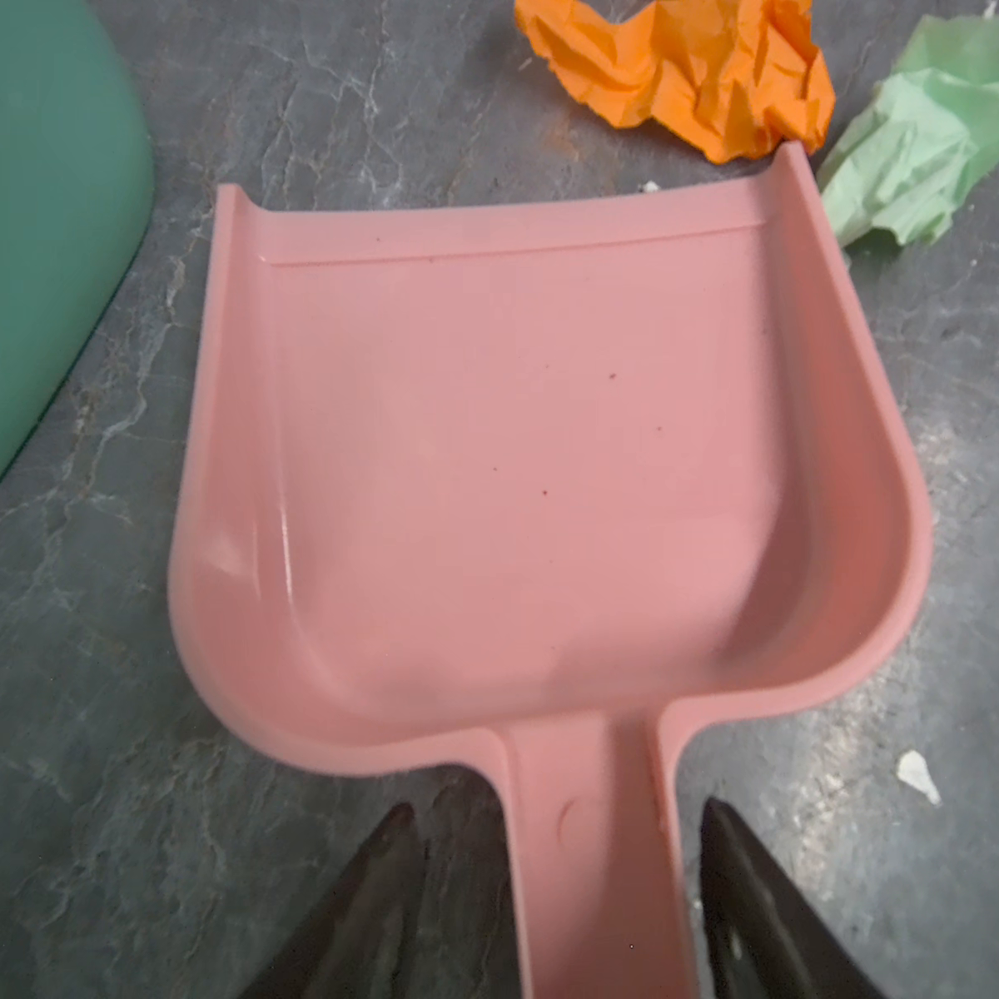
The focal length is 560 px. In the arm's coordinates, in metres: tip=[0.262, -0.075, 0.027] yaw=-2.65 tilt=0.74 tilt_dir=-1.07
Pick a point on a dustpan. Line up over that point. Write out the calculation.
Dustpan: at (549, 450)
Spot straight below the gripper: (558, 830)
Error right in the picture ~ -0.002 m
Error up in the picture ~ 0.071 m
Picture right, in the arm's axes = (cos(yaw), sin(yaw)) = (cos(-2.65), sin(-2.65)) = (-0.882, -0.472)
Picture up, in the arm's axes = (-sin(yaw), cos(yaw)) = (0.472, -0.882)
Move = error right * picture right + error up * picture up = -0.002 * (-0.882, -0.472) + 0.071 * (0.472, -0.882) = (0.035, -0.062) m
New position = tip + move = (0.262, -0.075) + (0.035, -0.062) = (0.297, -0.137) m
Distance to move = sqrt(0.035**2 + (-0.062)**2) = 0.071 m
Already lined up (within 0.02 m)? 0.071 >= 0.02, so no
